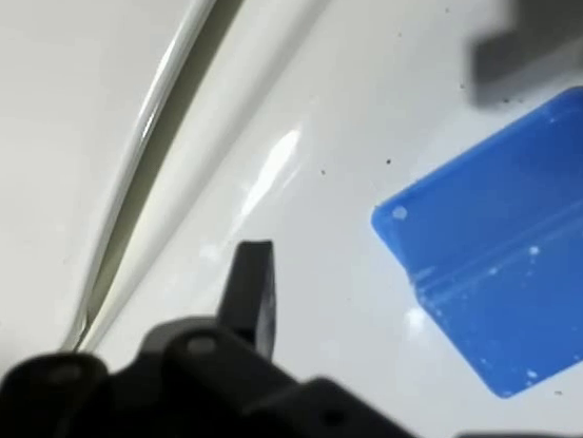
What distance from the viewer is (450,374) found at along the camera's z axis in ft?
0.905

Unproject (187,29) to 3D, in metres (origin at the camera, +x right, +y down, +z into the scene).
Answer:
(-0.032, -0.058, 0.236)

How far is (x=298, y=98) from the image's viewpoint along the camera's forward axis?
9.02 inches

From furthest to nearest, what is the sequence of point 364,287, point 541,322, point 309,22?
point 364,287 > point 309,22 > point 541,322

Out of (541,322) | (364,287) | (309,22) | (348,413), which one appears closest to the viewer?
(348,413)

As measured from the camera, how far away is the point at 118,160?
0.866 ft

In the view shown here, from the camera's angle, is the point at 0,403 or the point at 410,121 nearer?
the point at 0,403

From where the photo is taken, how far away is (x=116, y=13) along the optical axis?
0.828ft

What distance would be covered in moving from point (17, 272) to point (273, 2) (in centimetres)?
14.4

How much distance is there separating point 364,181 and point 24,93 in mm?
128

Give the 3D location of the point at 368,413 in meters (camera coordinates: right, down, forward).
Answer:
(0.009, 0.023, 0.094)

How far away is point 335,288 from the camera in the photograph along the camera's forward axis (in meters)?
0.260

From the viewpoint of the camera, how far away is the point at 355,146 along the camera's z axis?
232mm

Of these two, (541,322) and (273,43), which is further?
(273,43)

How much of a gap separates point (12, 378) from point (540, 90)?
16.5 cm

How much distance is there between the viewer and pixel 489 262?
0.197m

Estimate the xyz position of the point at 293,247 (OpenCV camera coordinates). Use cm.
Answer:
(0.1, 0.9, 25.3)

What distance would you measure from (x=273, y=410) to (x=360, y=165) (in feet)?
0.485

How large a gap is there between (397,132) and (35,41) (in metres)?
0.134

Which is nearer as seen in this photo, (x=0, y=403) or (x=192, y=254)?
(x=0, y=403)

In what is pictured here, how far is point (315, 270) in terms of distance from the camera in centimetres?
25.6

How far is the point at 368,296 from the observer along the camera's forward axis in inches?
10.25

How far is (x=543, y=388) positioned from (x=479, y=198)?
99 mm
